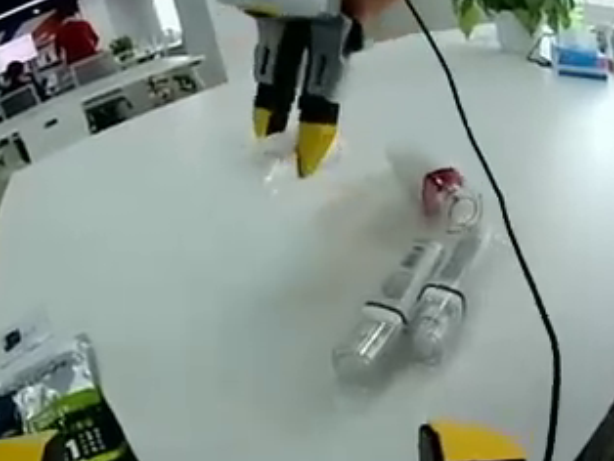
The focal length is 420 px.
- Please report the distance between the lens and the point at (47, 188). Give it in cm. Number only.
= 63.9
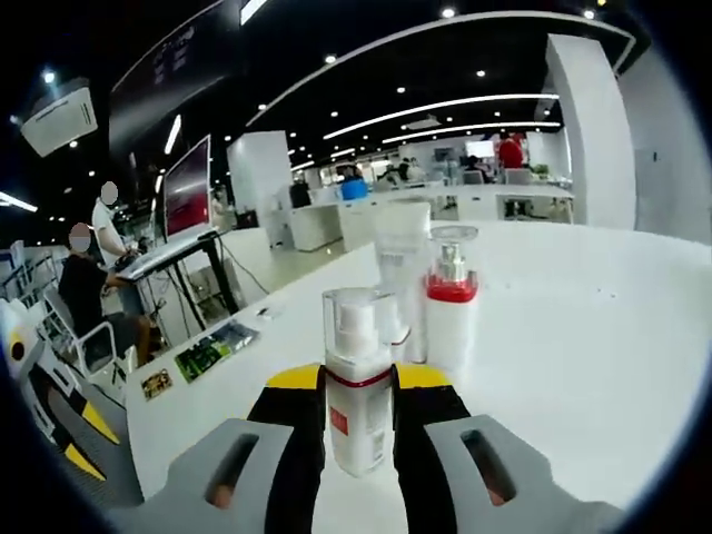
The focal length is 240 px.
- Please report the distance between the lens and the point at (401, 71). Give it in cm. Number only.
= 274.9
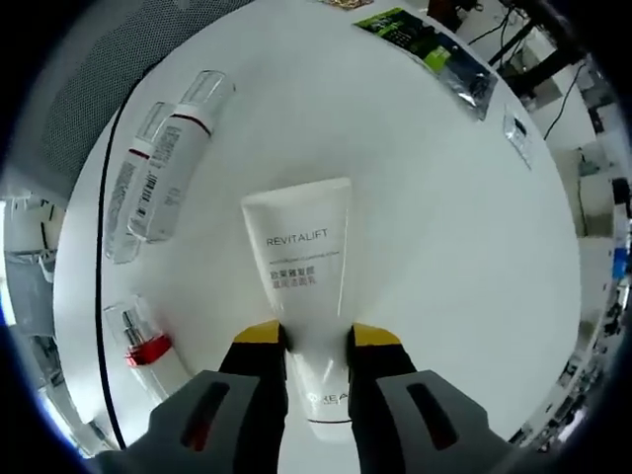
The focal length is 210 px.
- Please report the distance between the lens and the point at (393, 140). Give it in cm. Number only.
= 13.0
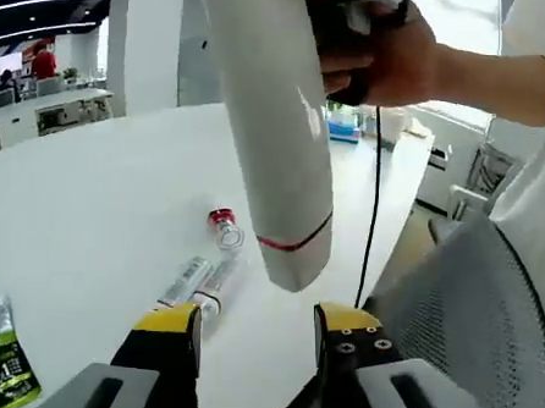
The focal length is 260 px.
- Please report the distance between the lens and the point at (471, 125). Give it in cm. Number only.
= 170.2
